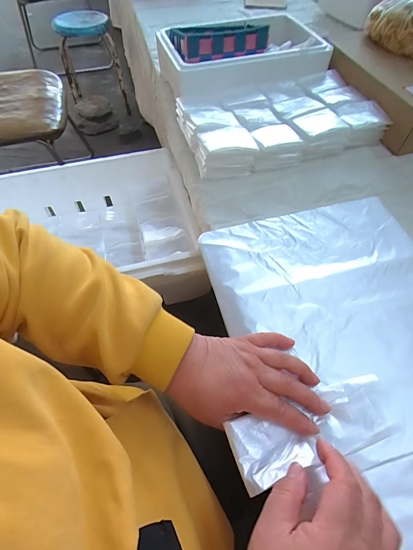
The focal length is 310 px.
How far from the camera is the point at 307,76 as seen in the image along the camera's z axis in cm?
60.7

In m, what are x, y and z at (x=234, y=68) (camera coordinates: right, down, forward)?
(0.053, -0.385, 0.570)

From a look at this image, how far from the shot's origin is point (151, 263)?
0.508 metres

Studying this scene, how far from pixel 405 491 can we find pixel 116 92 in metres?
1.968

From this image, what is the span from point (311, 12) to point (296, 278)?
37.32 inches

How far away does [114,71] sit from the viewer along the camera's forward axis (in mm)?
1755

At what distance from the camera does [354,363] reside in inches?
13.73

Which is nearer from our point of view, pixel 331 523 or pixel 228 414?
pixel 331 523

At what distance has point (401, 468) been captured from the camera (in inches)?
11.66

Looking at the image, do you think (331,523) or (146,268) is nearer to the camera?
(331,523)

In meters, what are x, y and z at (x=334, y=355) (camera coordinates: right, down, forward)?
(0.148, 0.093, 0.355)

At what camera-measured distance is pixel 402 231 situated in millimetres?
451

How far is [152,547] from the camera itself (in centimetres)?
22.4

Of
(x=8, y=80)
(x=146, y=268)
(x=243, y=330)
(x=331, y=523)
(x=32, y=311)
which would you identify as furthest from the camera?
(x=8, y=80)

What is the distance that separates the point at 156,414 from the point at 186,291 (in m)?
0.273

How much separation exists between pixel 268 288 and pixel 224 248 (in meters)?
0.085

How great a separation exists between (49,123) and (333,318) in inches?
39.75

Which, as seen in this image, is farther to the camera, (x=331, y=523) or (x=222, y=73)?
(x=222, y=73)

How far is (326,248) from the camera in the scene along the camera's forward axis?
0.433 metres

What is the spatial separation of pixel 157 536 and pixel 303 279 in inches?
12.19

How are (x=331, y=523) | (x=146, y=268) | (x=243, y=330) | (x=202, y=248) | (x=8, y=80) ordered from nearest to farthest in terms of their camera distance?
(x=331, y=523), (x=243, y=330), (x=202, y=248), (x=146, y=268), (x=8, y=80)

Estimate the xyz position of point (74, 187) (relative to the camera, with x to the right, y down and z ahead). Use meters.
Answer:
(-0.293, -0.193, 0.679)

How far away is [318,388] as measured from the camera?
337 millimetres
